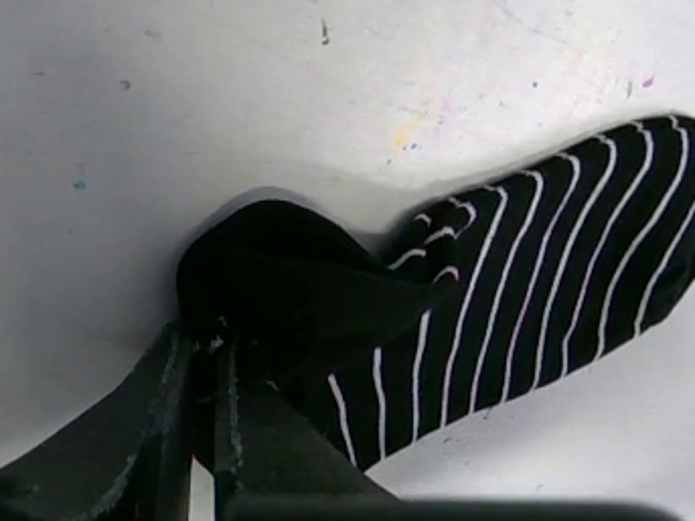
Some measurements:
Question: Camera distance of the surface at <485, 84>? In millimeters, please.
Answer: 162 millimeters

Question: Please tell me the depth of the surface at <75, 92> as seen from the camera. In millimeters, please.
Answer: 110 millimeters

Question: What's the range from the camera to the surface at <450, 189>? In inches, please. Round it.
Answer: 7 inches

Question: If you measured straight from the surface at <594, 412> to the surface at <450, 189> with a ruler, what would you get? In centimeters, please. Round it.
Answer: 15 centimeters

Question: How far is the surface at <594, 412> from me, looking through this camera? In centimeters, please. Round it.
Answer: 29 centimeters

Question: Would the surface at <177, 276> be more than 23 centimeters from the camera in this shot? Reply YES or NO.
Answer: NO

